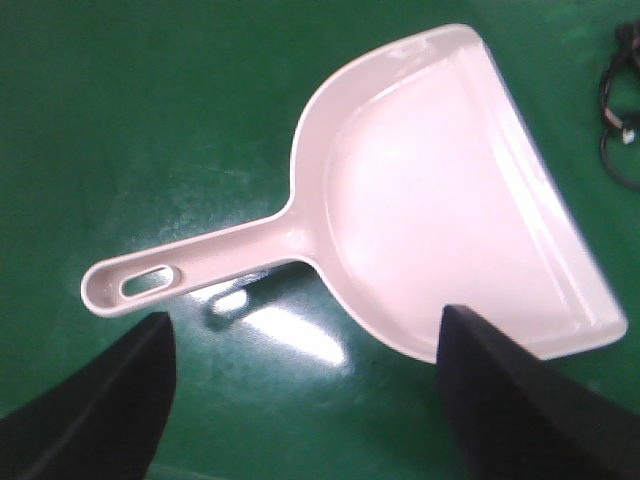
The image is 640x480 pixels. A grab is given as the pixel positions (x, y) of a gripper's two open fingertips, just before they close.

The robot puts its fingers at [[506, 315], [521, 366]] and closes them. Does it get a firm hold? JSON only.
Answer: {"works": false, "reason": "slips"}

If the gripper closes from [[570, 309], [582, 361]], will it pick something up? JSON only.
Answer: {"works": true}

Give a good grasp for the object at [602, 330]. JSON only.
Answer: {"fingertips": [[560, 307], [602, 365]]}

